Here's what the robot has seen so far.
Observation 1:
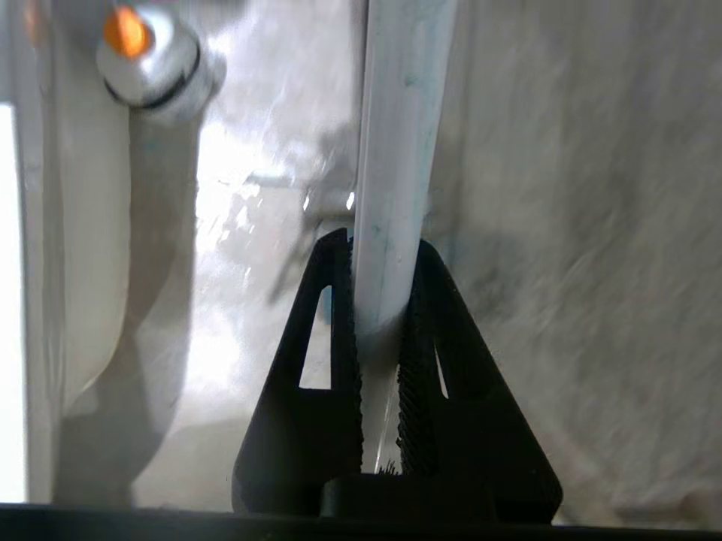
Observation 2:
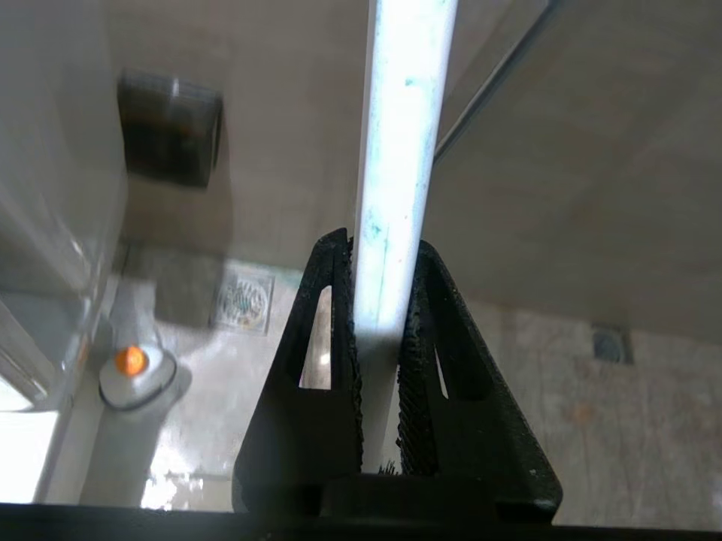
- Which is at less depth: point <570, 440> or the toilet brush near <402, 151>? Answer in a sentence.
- Point <570, 440> and the toilet brush near <402, 151> differ in depth, and the closer of them is the toilet brush near <402, 151>.
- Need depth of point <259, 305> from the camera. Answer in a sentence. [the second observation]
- The depth of point <259, 305> is 86.2 centimeters.
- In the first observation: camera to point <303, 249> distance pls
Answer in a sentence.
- Point <303, 249> appears at a camera distance of 67.2 centimeters.
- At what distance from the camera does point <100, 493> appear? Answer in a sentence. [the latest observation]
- The camera is separated from point <100, 493> by 66.6 centimeters.
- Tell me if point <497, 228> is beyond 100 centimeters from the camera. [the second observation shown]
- No.
